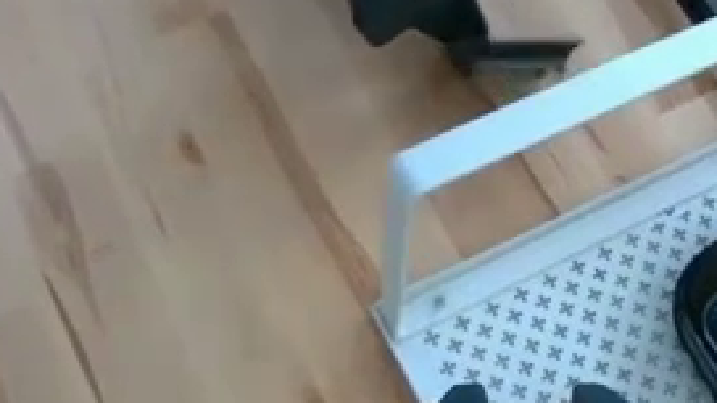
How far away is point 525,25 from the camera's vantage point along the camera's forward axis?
47.1cm

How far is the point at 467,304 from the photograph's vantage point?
0.397m

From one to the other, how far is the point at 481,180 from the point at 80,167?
7.57 inches

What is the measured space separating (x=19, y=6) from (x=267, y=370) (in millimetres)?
233

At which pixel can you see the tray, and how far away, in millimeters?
(644,330), 390 millimeters

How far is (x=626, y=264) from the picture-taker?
405 millimetres

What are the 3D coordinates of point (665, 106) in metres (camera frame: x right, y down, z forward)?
(0.163, -0.051, 0.447)

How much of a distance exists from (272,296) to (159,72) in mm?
134

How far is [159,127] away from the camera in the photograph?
441mm

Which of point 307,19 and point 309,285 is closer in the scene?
point 309,285

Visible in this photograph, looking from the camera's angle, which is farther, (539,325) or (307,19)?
(307,19)

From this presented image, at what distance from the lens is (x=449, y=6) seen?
0.418 meters

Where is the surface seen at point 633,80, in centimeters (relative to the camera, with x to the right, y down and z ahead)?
(8.8, -3.9, 27.0)

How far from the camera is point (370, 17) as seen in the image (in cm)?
35.8

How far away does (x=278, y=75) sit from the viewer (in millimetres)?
455

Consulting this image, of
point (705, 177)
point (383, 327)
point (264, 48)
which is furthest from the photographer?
point (264, 48)

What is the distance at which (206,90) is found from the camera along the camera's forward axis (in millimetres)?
450
